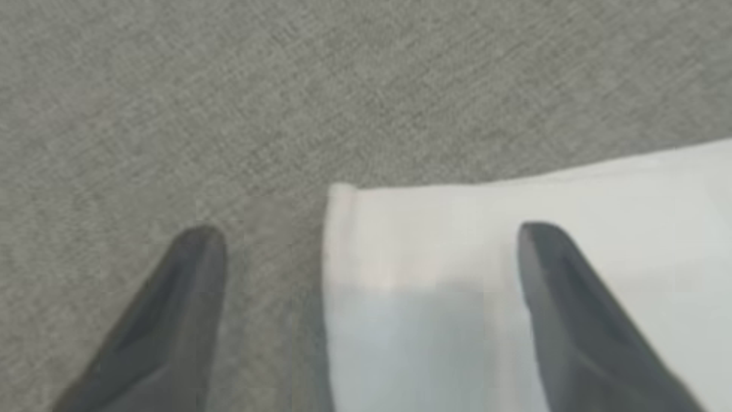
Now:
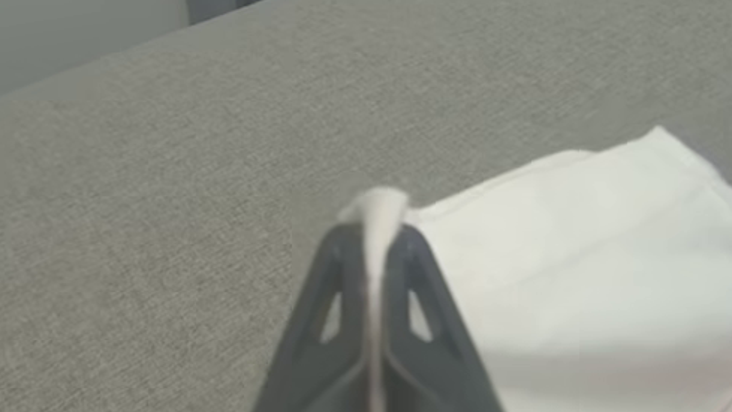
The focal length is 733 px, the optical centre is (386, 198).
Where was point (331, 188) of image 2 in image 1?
[454, 98]
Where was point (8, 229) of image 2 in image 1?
out of view
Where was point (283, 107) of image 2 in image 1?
out of view
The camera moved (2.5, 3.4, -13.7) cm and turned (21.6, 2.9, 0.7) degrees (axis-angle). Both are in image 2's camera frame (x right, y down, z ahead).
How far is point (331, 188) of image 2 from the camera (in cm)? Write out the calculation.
Same point in image 1: (454, 98)
Lens distortion: small
With the camera's turn undone = (454, 98) rotated by (-21.6, -2.9, -0.7) degrees = (418, 378)
Parallax in y = 378 - 188 = 190 px
Pixels from centre = 378 - 198 = 180 px
Depth = (focal length · move down - pixels from centre · move ahead) / parallax = (733 · 3.4 - 180 · (-13.7)) / 190 = (2492.2 - (-2466)) / 190 = 4958.2 / 190 = 26.1 cm
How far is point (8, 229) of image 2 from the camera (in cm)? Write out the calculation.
Same point in image 1: out of view, so can't triangulate
Depth by eye ≈ 24.4 cm
